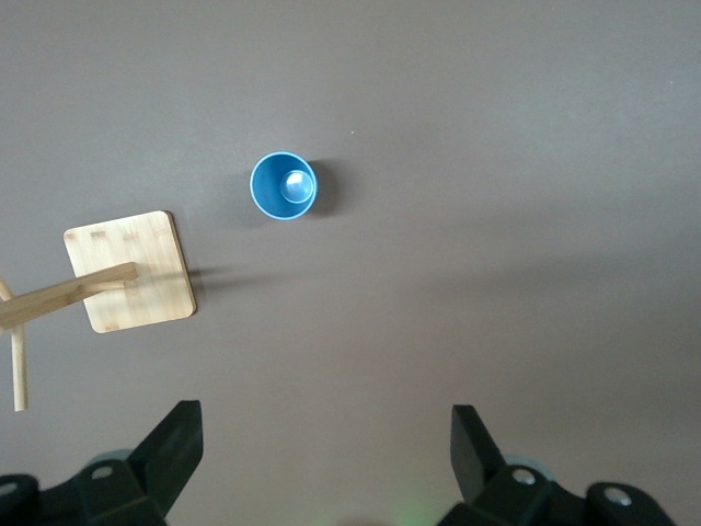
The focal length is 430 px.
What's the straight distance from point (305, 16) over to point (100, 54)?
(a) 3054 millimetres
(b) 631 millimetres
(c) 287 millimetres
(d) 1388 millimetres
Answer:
(c)
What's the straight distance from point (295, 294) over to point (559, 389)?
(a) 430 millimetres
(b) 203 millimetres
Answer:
(a)
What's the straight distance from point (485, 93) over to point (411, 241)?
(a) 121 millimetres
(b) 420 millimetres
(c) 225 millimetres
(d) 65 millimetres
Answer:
(c)
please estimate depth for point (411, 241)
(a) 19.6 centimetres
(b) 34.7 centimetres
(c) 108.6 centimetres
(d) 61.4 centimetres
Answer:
(d)
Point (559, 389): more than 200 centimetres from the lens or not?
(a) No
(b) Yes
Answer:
(a)
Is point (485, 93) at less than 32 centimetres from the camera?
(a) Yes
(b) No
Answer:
(b)
